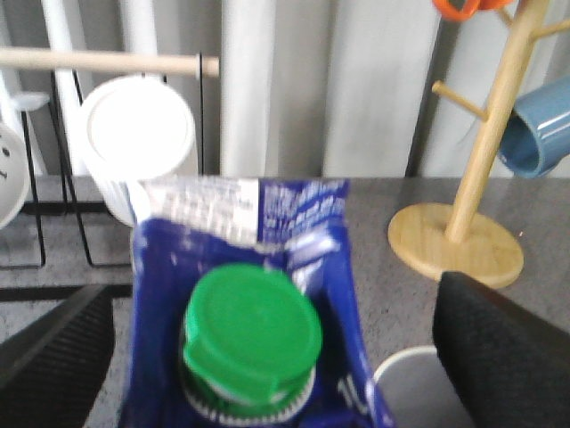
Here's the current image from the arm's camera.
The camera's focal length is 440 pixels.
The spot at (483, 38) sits 49.9 cm from the camera.
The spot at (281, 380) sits 9.7 cm from the camera.
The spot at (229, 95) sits 50.0 cm from the camera.
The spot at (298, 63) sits 52.7 cm from the camera.
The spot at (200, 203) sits 13.4 cm from the camera.
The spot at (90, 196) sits 49.1 cm from the camera.
